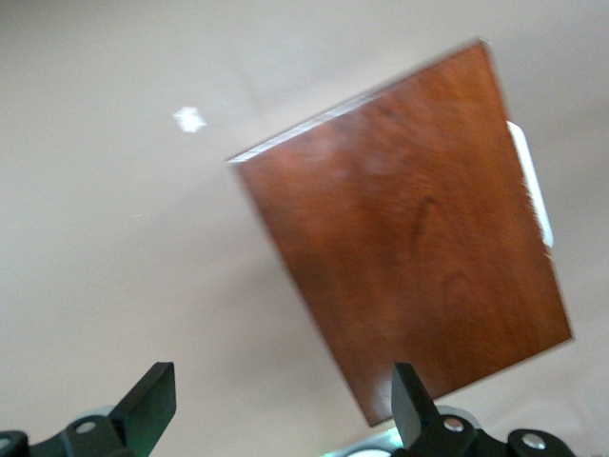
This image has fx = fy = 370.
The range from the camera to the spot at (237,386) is 25.5 inches.
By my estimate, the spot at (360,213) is 14.2 inches from the camera.
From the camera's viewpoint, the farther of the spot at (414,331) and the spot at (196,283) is the spot at (196,283).
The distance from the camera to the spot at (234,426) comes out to 26.3 inches.
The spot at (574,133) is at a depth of 22.1 inches.
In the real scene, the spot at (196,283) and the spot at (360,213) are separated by 13.5 inches, point to point.
